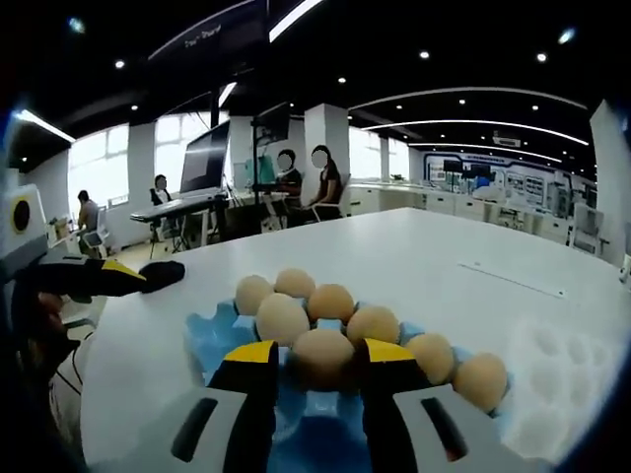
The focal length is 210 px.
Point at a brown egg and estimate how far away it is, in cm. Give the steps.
Position in the image: (329, 301)
Edges: (309, 300), (353, 304)
Span in the image = √((353 − 309)² + (304 − 300)²) = 44 px
Real span ≈ 3.6 cm
Depth = focal length × real span ÷ span in the image = 210 × 3.6 ÷ 44 = 17.2 cm
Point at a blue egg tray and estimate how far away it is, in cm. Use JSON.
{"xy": [316, 423], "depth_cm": 7.5}
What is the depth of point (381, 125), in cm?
496.4
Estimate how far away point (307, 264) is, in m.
0.363
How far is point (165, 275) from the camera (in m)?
0.273
